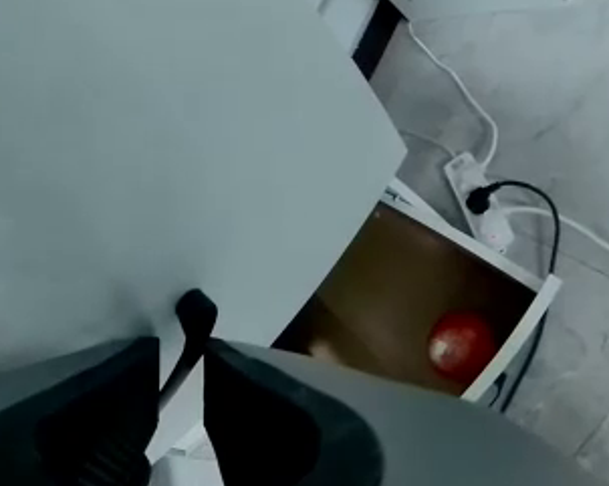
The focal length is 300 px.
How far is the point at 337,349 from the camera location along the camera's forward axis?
491mm

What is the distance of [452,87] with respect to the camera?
25.07 inches

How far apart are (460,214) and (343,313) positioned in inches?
10.57

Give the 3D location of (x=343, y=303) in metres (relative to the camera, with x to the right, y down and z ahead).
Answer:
(0.057, 0.085, 0.462)

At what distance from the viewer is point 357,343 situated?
477 mm

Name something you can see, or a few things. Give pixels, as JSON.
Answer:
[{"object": "dark handle bar", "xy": [190, 347]}]

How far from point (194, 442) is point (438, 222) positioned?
0.71 meters

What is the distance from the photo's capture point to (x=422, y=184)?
0.64 m

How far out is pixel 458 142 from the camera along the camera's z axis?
0.60 metres

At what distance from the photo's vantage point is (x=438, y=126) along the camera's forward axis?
0.64 metres

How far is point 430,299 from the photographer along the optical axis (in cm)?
43.7

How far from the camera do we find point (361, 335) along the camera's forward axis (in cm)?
47.6

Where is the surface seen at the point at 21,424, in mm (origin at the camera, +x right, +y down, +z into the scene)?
(-51, 41, 40)
